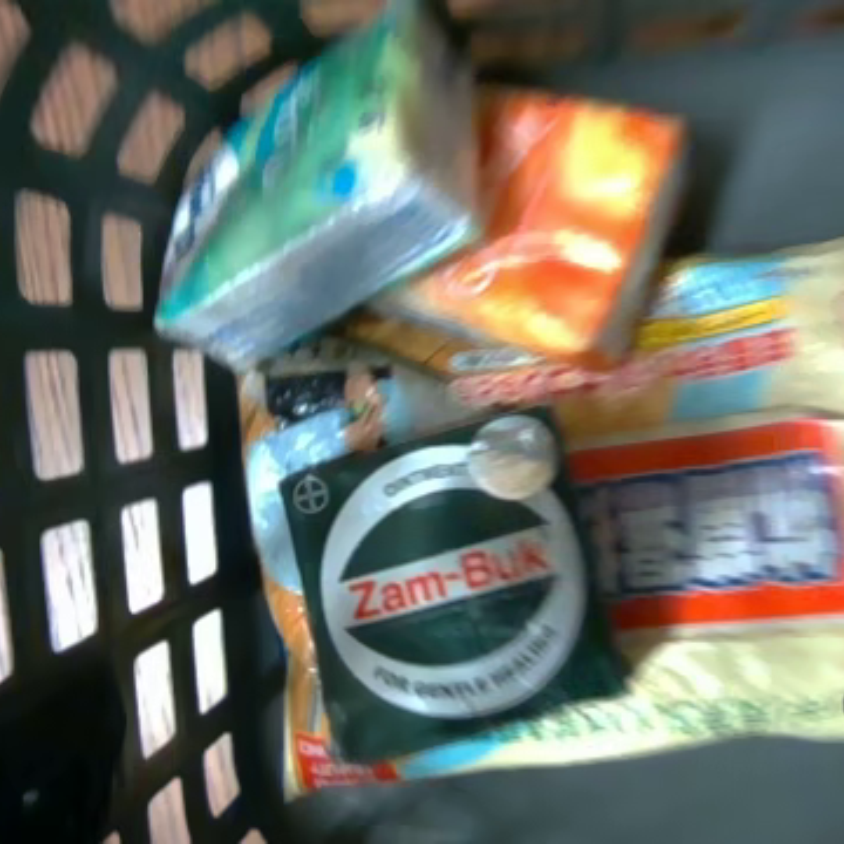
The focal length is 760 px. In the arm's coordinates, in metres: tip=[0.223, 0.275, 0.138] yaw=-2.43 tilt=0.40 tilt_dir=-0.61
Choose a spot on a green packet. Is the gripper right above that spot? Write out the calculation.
Green packet: at (458, 620)
Going straight down, the gripper lands at: (503, 568)
Error right in the picture ≈ -0.009 m
Error up in the picture ≈ -0.011 m
Picture right, in the arm's axes = (cos(yaw), sin(yaw)) = (cos(-2.43), sin(-2.43)) = (-0.757, -0.653)
Picture up, in the arm's axes = (-sin(yaw), cos(yaw)) = (0.653, -0.757)
Move = error right * picture right + error up * picture up = -0.009 * (-0.757, -0.653) + (-0.011) * (0.653, -0.757) = (0.000, 0.014) m
New position = tip + move = (0.223, 0.275) + (0.000, 0.014) = (0.223, 0.289) m
Distance to move = sqrt(0.000^2 + 0.014^2) = 0.014 m
Lined up (within 0.02 m)? 0.014 < 0.02, so yes
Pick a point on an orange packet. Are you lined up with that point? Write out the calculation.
Orange packet: at (542, 294)
Going straight down, the gripper lands at: (503, 568)
Error right in the picture ≈ 0.006 m
Error up in the picture ≈ 0.056 m
Picture right, in the arm's axes = (cos(yaw), sin(yaw)) = (cos(-2.43), sin(-2.43)) = (-0.757, -0.653)
Picture up, in the arm's axes = (-sin(yaw), cos(yaw)) = (0.653, -0.757)
Move = error right * picture right + error up * picture up = 0.006 * (-0.757, -0.653) + 0.056 * (0.653, -0.757) = (0.032, -0.046) m
New position = tip + move = (0.223, 0.275) + (0.032, -0.046) = (0.255, 0.229) m
Distance to move = sqrt(0.032^2 + (-0.046)^2) = 0.056 m
Lined up (within 0.02 m)? 0.056 >= 0.02, so no
